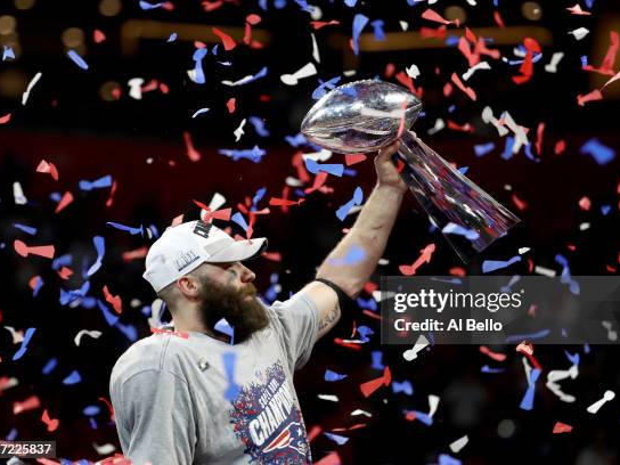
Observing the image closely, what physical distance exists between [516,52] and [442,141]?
0.53 metres

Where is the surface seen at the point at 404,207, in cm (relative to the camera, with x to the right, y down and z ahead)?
(40, -10, 783)

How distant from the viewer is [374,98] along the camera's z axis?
173 inches

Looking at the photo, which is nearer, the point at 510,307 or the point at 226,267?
the point at 226,267

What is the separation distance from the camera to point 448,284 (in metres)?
7.31

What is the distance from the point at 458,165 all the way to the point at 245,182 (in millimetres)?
958

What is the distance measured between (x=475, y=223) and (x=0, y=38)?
435 centimetres

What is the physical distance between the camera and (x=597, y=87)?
7.98 metres

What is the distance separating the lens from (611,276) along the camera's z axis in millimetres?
7440

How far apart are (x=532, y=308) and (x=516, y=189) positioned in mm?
795

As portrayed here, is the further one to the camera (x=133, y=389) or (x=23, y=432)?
(x=23, y=432)

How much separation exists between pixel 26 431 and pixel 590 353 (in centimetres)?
241

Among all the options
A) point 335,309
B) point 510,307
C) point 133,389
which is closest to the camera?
point 133,389

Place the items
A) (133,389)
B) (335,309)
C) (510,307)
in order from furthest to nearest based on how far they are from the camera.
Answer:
1. (510,307)
2. (335,309)
3. (133,389)

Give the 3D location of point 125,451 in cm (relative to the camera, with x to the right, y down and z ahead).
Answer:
(-41, 48, 403)

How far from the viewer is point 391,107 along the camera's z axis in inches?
174

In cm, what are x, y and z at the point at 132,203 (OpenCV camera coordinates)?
(-78, -13, 803)

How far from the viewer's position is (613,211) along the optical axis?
304 inches

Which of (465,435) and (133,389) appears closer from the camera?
(133,389)

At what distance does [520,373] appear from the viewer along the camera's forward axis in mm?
7567

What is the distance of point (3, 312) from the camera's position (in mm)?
7752

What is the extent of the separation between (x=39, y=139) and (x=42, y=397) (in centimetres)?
114

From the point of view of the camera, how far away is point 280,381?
14.4 feet
